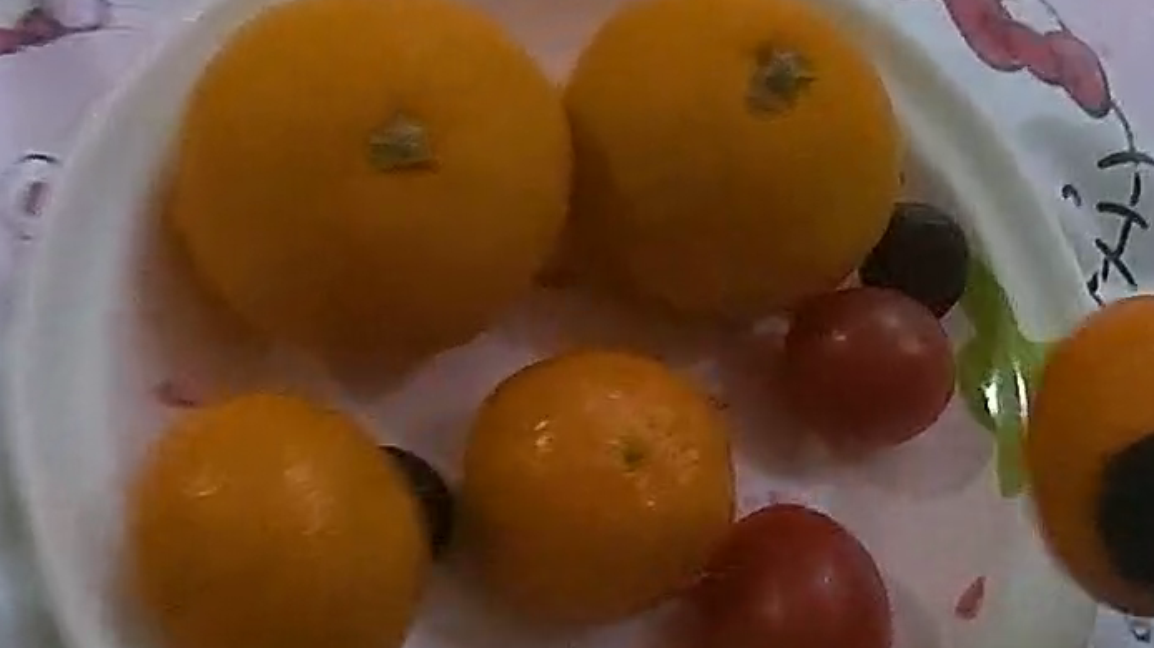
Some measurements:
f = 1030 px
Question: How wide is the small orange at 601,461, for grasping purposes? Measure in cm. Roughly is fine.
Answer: 4 centimeters

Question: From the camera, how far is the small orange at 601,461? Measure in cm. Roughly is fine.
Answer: 15 centimeters

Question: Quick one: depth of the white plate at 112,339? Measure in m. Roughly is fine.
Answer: 0.16 meters

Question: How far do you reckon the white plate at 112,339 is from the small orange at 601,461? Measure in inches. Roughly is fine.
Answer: 3 inches

